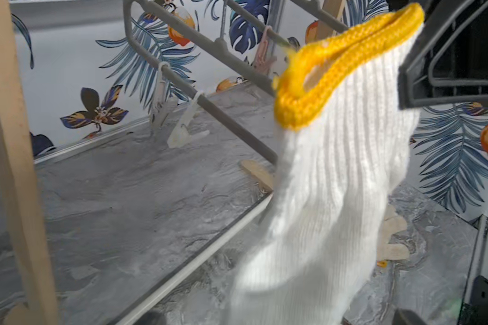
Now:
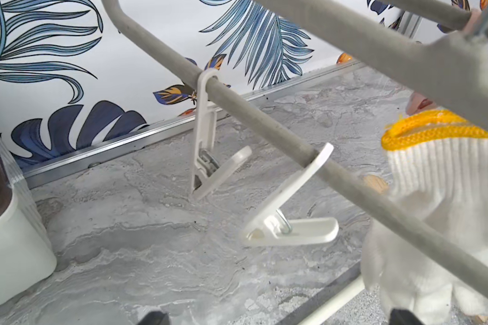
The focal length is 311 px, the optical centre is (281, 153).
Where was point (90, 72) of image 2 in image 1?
hidden
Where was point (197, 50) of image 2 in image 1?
[98, 82]
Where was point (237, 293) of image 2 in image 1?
[152, 246]
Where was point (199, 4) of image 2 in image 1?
[98, 47]
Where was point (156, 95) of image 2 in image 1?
[63, 120]
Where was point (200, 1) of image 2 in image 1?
[99, 44]
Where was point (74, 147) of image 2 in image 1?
out of view
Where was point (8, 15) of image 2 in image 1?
out of view
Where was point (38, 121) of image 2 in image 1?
out of view
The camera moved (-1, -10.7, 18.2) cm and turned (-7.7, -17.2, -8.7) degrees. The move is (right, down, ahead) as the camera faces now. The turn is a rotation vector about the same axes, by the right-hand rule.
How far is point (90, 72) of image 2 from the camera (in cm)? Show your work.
Match in image 1: hidden, so can't triangulate
Estimated depth ≈ 41.0 cm
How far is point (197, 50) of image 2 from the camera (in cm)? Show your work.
Match in image 1: (98, 82)
Lens distortion: small, but non-square pixels can throw off triangulation
Estimated depth ≈ 47.8 cm
